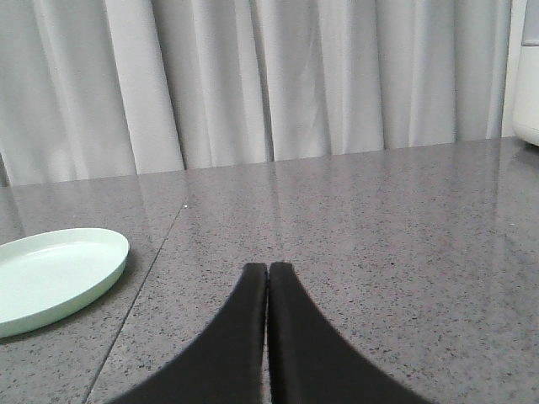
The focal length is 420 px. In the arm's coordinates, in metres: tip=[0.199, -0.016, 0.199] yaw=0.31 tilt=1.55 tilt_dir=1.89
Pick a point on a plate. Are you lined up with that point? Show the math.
Plate: pixel (54, 278)
Where the gripper would land if lowered straight down: below the picture
Gap right in the picture ≈ -0.232 m
Gap up in the picture ≈ 0.266 m
Picture right, in the arm's axes = (cos(yaw), sin(yaw)) = (cos(0.31), sin(0.31)) = (0.952, 0.305)
Picture up, in the arm's axes = (-sin(yaw), cos(yaw)) = (-0.305, 0.952)
Move = gap right × picture right + gap up × picture up = -0.232 × (0.952, 0.305) + 0.266 × (-0.305, 0.952) = (-0.302, 0.182) m
Target = tip + move = (0.199, -0.016) + (-0.302, 0.182) = (-0.103, 0.166) m
Distance to move = √((-0.302)² + 0.182²) = 0.353 m
Lined up (within 0.02 m)? 0.353 ≥ 0.02, so no
